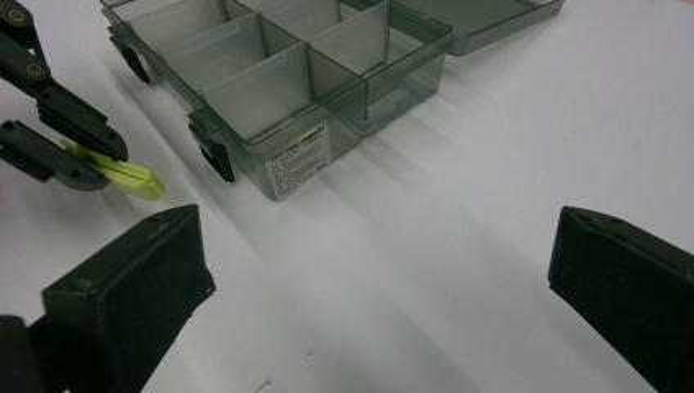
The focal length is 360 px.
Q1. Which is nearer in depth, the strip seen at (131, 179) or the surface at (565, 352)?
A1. the surface at (565, 352)

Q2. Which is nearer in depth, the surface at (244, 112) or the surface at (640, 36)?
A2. the surface at (244, 112)

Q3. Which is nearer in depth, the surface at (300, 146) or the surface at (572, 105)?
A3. the surface at (300, 146)

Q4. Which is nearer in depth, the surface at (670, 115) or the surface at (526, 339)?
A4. the surface at (526, 339)

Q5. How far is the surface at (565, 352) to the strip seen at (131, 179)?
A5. 7 inches

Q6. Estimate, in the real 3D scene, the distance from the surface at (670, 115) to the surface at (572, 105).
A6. 2 inches

